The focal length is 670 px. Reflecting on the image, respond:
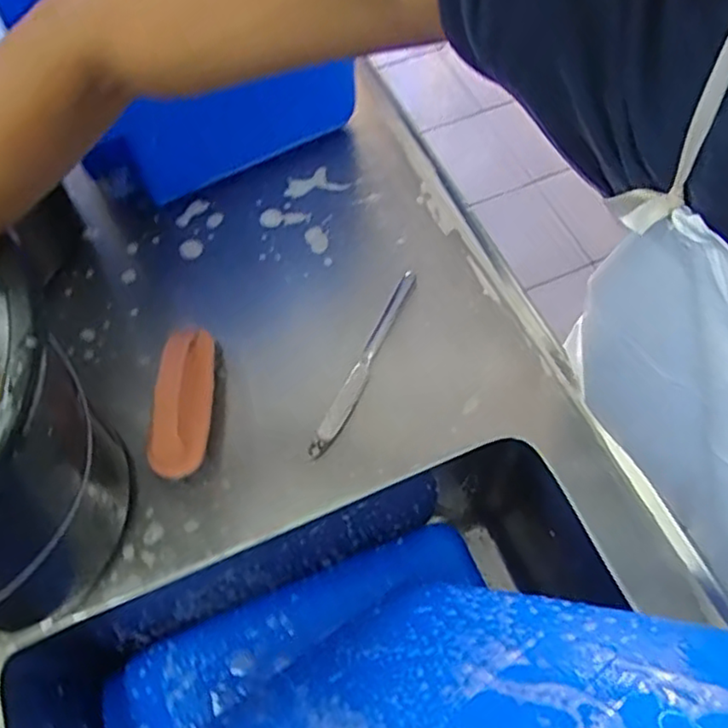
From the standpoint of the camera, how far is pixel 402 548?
2.414 feet

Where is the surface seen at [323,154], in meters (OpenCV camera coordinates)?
(-0.048, -0.250, 0.798)

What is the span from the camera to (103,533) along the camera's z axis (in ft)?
1.925

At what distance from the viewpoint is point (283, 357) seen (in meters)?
0.676

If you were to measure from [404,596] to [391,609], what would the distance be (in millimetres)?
21

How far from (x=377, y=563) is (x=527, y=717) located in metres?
0.395

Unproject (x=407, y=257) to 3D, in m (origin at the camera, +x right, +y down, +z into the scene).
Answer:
(0.047, -0.115, 0.720)

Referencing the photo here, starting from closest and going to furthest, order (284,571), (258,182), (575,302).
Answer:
(284,571)
(258,182)
(575,302)

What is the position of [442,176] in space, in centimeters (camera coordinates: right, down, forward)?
(9.4, -22.4, 79.4)

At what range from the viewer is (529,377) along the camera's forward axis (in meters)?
0.659

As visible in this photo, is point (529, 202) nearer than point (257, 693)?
No

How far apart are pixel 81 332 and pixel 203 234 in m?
0.169

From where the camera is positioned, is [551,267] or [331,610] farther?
[551,267]

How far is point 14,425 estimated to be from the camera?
352 mm

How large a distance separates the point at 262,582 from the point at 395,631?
21.5cm

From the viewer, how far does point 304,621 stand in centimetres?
69.3

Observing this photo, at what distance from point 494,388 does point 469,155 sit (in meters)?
1.315

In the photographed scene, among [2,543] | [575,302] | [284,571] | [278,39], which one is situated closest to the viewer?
[278,39]

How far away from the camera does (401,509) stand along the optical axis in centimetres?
68.4

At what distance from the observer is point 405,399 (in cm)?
64.6

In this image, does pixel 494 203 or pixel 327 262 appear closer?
pixel 327 262

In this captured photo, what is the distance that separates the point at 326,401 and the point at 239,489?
4.56 inches

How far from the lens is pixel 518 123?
5.990ft
